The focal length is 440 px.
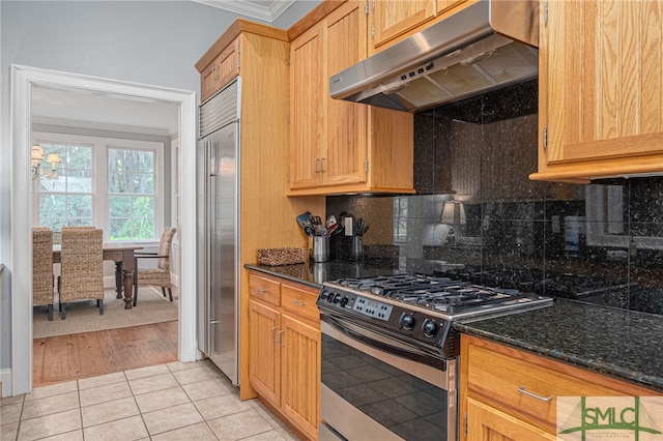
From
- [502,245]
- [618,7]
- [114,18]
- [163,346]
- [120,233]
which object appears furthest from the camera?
[120,233]

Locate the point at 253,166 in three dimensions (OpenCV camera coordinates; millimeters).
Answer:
(-510, -355, 2879)

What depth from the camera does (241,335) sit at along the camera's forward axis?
2.86 metres

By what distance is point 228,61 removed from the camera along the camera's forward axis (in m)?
3.06

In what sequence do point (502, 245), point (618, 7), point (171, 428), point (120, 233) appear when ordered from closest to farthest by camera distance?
point (618, 7), point (502, 245), point (171, 428), point (120, 233)

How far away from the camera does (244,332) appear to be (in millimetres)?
2867

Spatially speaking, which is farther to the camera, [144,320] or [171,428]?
[144,320]

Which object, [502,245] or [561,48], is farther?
[502,245]

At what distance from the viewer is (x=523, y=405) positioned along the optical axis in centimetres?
120

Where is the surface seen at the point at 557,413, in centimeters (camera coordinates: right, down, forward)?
(57, 49, 111)

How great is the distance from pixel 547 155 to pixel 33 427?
2.99m

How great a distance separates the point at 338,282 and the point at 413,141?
918mm

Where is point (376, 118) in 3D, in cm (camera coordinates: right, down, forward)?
(23, -53, 229)

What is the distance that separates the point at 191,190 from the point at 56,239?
13.4ft

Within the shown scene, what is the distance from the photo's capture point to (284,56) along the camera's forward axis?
3000 mm

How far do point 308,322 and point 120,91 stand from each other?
2.36 meters

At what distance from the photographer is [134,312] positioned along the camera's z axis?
530cm

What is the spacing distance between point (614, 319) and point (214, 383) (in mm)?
2600

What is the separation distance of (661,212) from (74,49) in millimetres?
3590

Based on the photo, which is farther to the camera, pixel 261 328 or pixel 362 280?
pixel 261 328

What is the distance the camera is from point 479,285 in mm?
2066

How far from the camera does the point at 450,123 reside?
87.0 inches

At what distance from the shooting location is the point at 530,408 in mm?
1177
